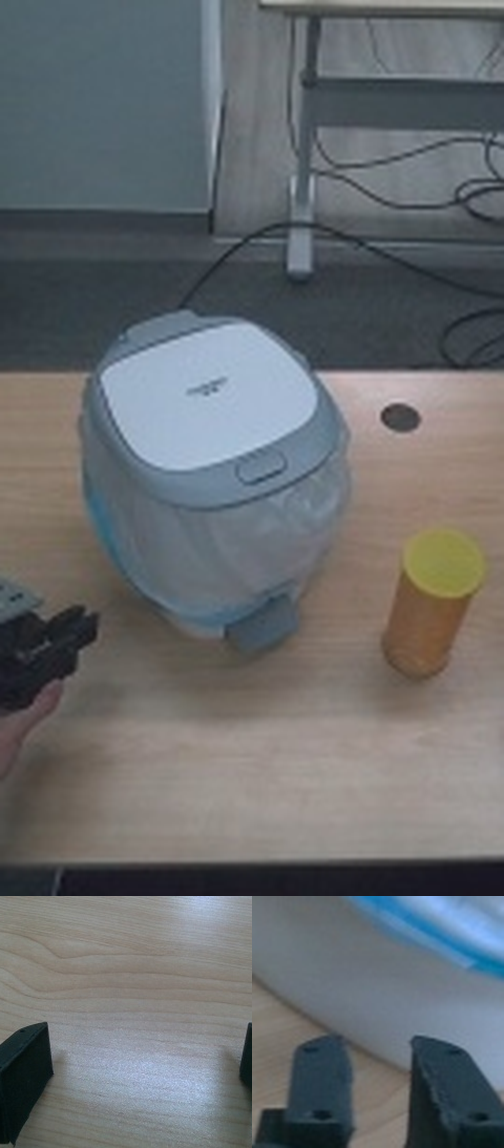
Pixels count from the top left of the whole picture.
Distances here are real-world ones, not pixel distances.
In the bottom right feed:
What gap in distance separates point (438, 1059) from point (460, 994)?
0.069 meters

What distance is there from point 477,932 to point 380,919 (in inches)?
0.97

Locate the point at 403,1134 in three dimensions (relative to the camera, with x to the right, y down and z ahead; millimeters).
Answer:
(9, 42, 199)

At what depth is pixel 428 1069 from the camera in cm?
10.2

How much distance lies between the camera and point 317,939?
0.189 m

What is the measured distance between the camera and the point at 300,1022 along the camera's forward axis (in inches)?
8.85

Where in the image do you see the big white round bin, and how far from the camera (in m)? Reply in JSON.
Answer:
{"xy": [400, 979], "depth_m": 0.181}

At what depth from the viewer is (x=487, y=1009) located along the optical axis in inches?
6.99

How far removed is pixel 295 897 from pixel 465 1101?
115mm

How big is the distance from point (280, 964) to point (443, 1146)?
141mm

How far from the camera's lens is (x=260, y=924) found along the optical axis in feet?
0.675

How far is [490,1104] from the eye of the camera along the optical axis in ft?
0.294

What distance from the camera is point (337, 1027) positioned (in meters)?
0.216

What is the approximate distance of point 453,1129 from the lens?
0.272 feet

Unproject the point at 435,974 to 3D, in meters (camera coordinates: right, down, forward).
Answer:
(0.017, -0.014, 0.172)
